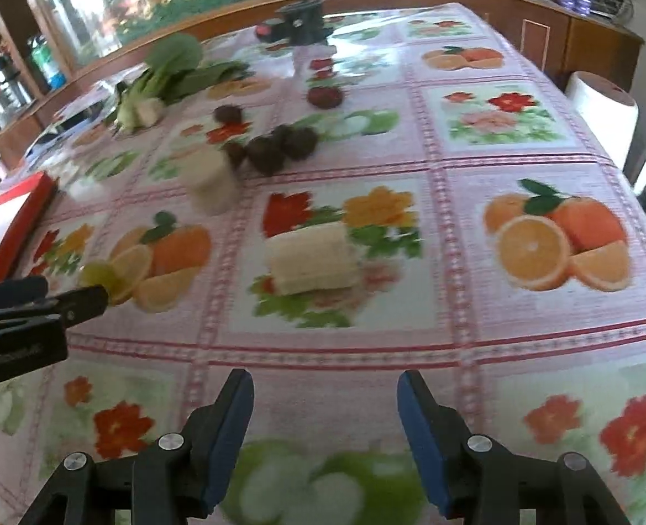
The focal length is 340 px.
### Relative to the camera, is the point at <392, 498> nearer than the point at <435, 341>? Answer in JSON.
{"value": true}

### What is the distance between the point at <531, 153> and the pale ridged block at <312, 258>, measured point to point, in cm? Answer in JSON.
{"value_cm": 16.4}

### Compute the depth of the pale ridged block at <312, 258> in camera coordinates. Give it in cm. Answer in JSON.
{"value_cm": 15.0}

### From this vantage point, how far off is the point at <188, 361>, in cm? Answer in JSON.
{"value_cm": 15.3}

